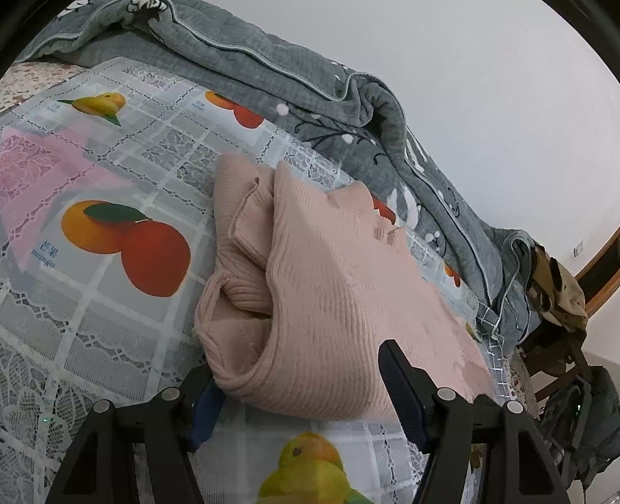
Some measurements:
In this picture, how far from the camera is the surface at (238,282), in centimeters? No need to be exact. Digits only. 13
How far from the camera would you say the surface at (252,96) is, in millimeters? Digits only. 307
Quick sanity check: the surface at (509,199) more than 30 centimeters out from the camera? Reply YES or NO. YES
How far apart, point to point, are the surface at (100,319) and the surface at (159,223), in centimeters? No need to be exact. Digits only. 7
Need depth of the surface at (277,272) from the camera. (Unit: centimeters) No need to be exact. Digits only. 12
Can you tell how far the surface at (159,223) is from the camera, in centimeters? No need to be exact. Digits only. 14
